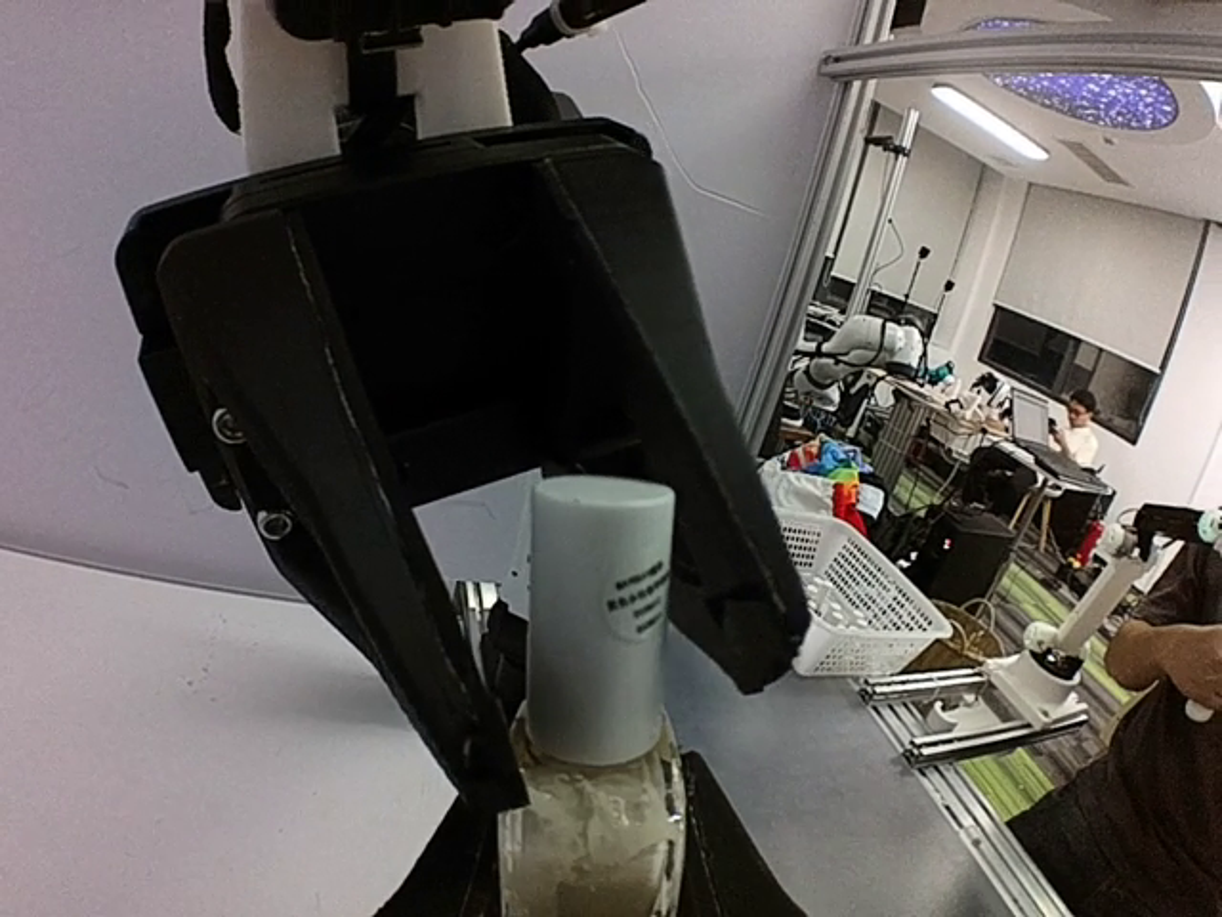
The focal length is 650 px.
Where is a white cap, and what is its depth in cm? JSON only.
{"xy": [600, 530], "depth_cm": 6.5}
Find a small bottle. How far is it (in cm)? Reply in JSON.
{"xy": [592, 849], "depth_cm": 6.1}
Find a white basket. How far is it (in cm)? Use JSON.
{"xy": [833, 654], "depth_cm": 78.6}
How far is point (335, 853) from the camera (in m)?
0.43
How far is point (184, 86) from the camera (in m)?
0.48
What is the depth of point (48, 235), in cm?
49.6
